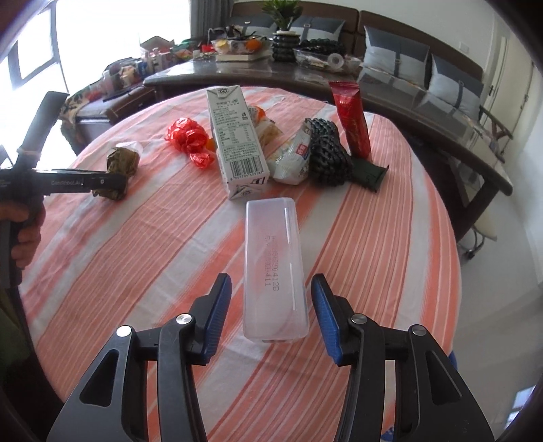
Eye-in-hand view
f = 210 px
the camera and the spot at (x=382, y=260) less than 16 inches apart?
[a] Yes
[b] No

[a] Yes

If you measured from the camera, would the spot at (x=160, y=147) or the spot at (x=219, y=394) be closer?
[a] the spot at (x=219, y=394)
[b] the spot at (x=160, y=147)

[a] the spot at (x=219, y=394)

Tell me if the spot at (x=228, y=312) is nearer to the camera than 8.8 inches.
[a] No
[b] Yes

[b] Yes

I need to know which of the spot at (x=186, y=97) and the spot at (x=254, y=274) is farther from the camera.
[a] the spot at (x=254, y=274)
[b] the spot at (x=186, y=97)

[b] the spot at (x=186, y=97)

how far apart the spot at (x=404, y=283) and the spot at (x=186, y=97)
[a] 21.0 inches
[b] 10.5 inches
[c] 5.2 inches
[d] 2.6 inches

[a] 21.0 inches

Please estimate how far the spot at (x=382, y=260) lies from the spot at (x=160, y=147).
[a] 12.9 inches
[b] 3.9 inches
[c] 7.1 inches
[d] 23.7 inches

[a] 12.9 inches

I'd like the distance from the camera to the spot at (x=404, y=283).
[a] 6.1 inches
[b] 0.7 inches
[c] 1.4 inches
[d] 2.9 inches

[a] 6.1 inches

